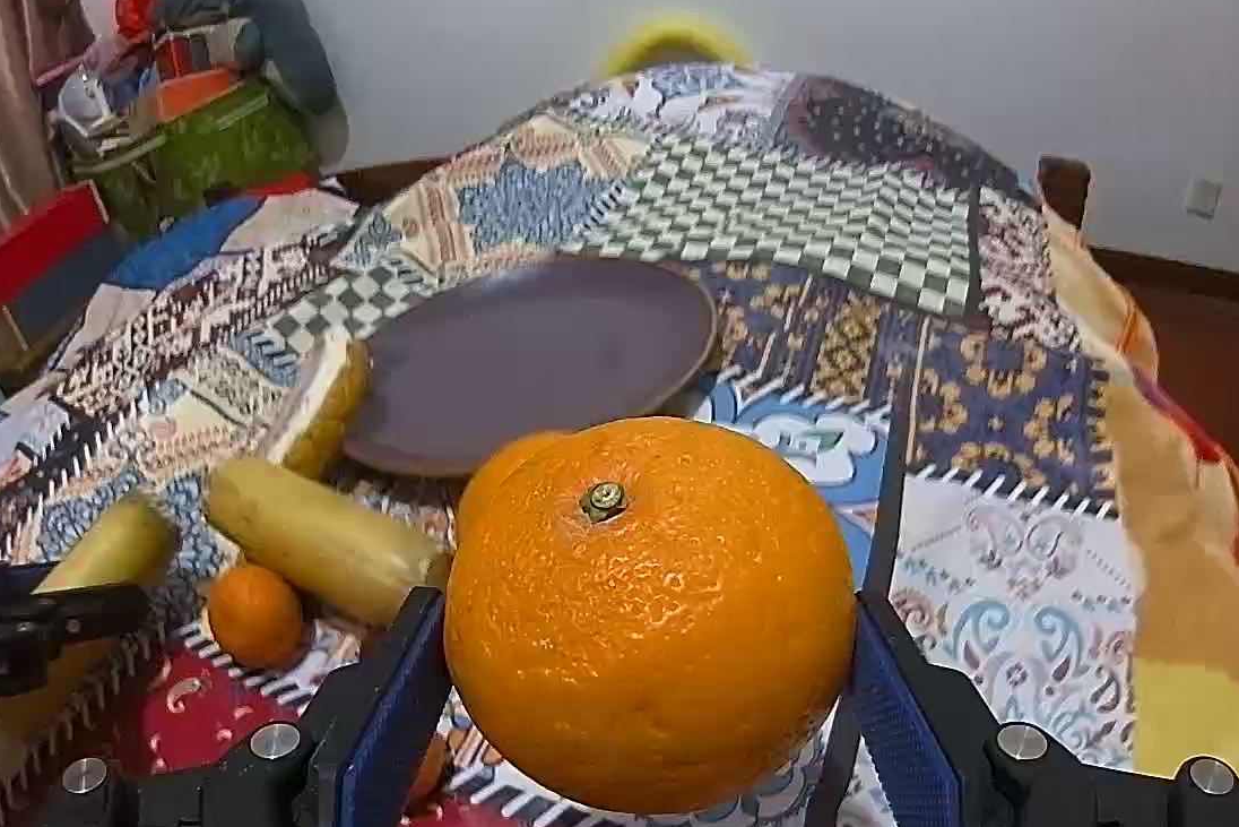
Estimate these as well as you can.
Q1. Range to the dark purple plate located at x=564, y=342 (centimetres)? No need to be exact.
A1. 36

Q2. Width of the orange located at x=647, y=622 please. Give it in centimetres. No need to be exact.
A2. 6

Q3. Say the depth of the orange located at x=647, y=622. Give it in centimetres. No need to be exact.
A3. 8

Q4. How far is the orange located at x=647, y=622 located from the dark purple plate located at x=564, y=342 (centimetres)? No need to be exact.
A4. 28

